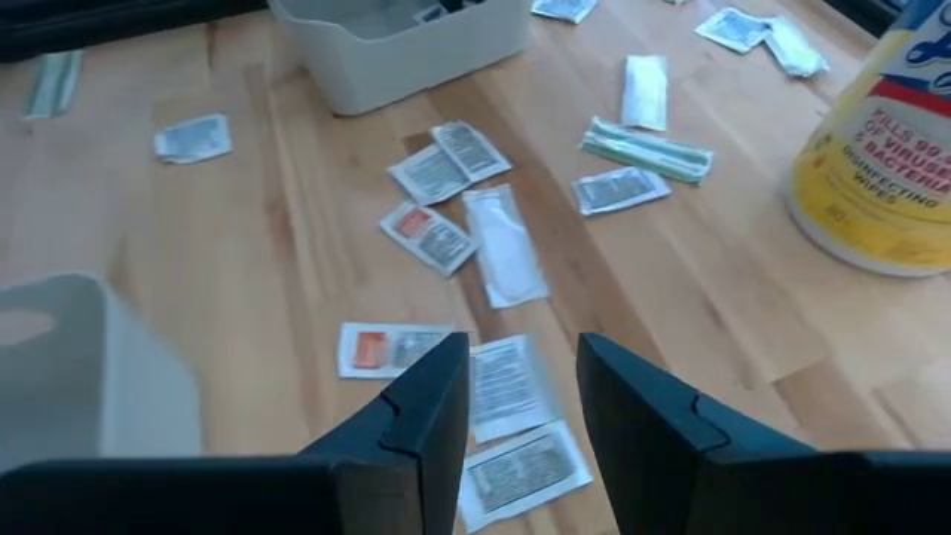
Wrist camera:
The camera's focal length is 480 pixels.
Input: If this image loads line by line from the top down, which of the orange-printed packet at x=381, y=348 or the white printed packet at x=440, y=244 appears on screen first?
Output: the white printed packet
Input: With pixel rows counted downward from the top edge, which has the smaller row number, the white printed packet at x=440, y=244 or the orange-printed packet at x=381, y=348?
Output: the white printed packet
